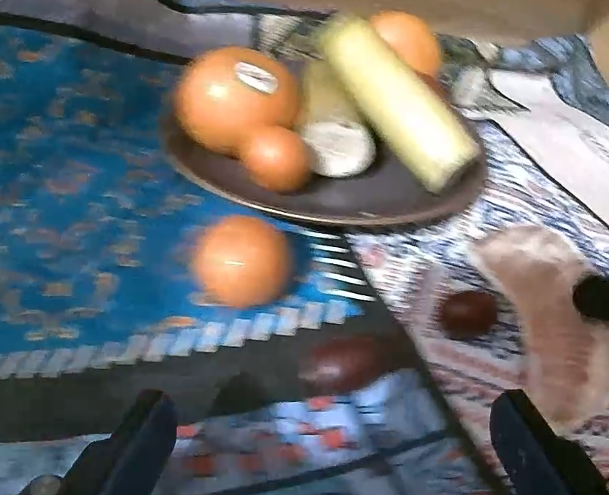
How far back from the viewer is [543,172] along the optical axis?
0.911 ft

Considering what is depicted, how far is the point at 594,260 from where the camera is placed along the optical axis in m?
0.205

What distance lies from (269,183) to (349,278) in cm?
5.8

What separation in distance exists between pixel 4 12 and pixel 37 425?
0.208 meters

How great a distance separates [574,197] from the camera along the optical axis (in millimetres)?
256

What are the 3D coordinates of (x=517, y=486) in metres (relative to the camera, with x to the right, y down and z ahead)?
(0.048, 0.054, 0.083)

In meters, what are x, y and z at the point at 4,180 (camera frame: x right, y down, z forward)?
(-0.176, -0.041, 0.217)

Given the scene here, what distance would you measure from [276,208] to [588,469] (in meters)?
0.152

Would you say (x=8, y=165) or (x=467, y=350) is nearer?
(x=467, y=350)

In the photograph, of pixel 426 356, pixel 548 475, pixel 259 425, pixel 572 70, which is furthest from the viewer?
pixel 572 70

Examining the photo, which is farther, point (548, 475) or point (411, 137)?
point (411, 137)

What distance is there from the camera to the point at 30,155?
23.6 centimetres

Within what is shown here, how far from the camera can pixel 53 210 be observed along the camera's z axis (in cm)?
20.4

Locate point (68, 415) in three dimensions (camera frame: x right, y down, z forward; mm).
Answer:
(-78, 53, 124)

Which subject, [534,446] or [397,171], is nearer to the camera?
[534,446]

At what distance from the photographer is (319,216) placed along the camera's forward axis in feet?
0.619

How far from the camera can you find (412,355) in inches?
6.33

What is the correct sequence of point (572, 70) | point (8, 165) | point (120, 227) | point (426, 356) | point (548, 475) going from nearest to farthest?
1. point (548, 475)
2. point (426, 356)
3. point (120, 227)
4. point (8, 165)
5. point (572, 70)

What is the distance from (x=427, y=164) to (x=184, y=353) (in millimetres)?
138

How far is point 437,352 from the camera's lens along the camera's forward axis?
16.2 cm

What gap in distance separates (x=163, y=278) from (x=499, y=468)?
0.149 metres

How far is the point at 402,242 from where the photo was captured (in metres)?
0.212

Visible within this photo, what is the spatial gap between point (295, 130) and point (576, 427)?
188mm
